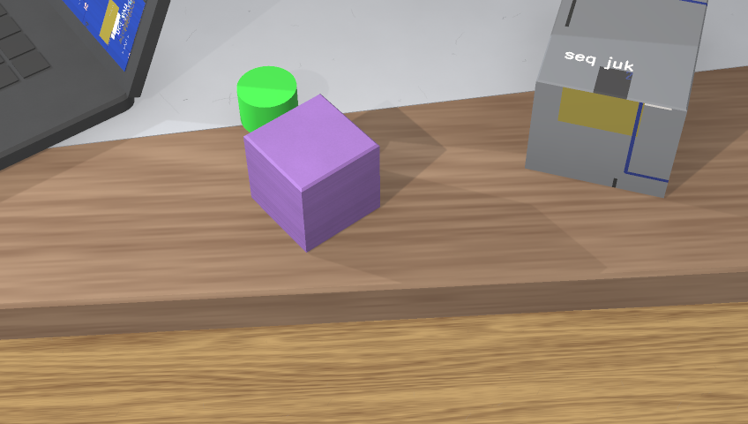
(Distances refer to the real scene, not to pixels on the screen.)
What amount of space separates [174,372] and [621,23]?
870 millimetres

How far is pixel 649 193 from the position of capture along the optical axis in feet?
1.996

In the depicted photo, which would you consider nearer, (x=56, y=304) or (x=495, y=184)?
(x=56, y=304)

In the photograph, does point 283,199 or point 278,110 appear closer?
point 283,199

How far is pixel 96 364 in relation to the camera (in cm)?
135.2

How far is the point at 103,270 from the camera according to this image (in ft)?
1.909

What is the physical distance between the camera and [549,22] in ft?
2.295

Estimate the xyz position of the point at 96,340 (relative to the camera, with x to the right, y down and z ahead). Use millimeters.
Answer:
(-324, 150, 1374)

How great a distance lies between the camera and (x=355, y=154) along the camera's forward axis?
56.6cm

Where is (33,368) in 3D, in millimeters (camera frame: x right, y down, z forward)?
(-391, 180, 1349)

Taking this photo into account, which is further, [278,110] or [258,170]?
[278,110]

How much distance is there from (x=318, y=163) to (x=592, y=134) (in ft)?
0.457

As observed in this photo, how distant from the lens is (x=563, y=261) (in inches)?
22.95

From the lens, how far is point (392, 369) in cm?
134.4

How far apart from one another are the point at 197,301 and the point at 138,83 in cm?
14.0

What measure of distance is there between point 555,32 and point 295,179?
0.155 m

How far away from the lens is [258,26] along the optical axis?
70.0 centimetres

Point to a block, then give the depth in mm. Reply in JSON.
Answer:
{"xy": [313, 171], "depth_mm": 559}

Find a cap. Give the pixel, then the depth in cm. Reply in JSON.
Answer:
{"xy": [265, 95], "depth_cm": 62.8}
